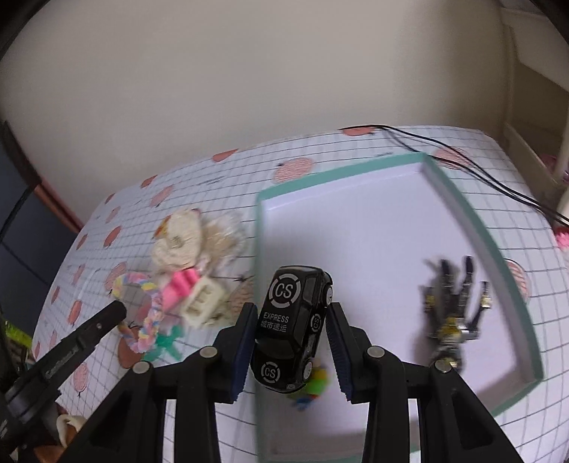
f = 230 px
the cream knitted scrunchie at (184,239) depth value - 10in.
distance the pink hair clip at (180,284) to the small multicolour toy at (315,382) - 6in.
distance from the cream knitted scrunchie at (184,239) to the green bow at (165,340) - 5in.
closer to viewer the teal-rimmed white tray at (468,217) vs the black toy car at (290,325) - The black toy car.
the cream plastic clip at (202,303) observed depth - 8in.
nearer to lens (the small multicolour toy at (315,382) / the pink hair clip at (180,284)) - The small multicolour toy.
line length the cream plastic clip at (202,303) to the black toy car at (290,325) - 6in.
